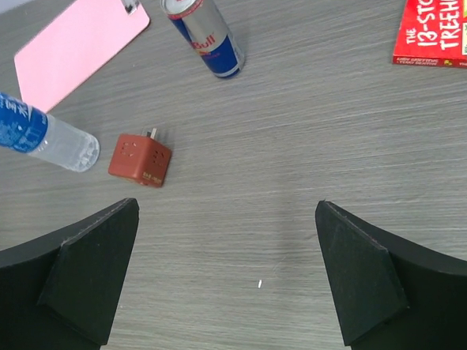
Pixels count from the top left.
Question: how much to nudge the hand left or right for the can at (x=188, y=5)
A rough figure will do.
Answer: From here, 0.04 meters to the left.

Question: How far must the end effector move forward until its tips are level with the bottle at (x=9, y=123)? A rough figure will do.
Answer: Around 0.20 meters forward.

Question: Left/right offset of the bottle at (x=9, y=123) with respect to the end effector? A rough figure will do.
Answer: 0.27 meters to the left, approximately.

Question: Forward gap along the gripper's axis between gripper tips and the can at (x=188, y=5)? A rough figure will do.
Answer: 0.26 meters along the approach axis.

